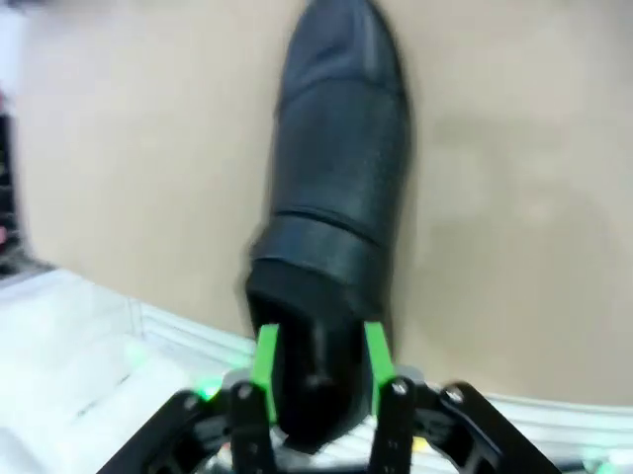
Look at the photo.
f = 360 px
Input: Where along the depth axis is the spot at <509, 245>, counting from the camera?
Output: 202mm
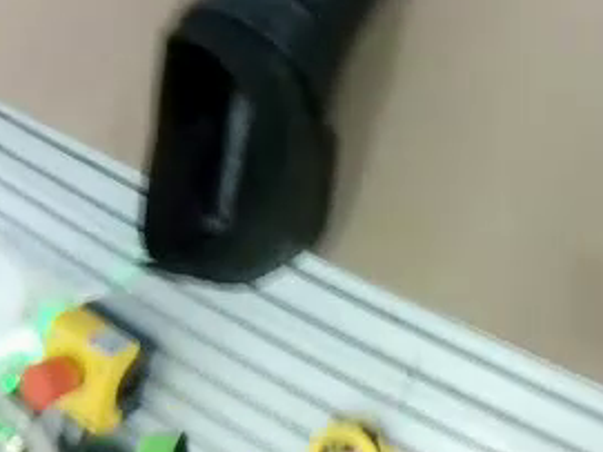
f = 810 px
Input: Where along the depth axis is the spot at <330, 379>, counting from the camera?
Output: 595mm
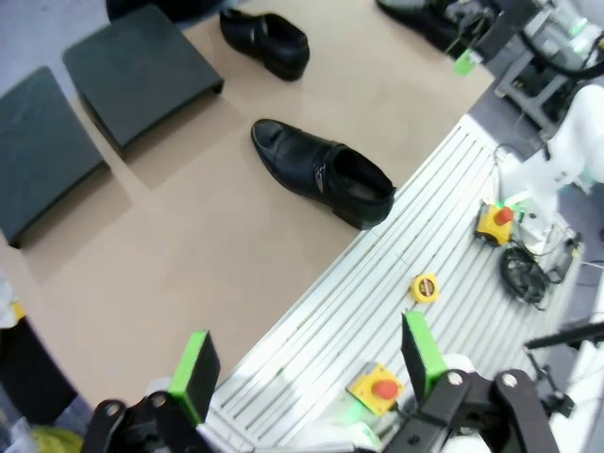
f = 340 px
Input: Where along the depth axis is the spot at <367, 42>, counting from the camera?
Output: 750mm
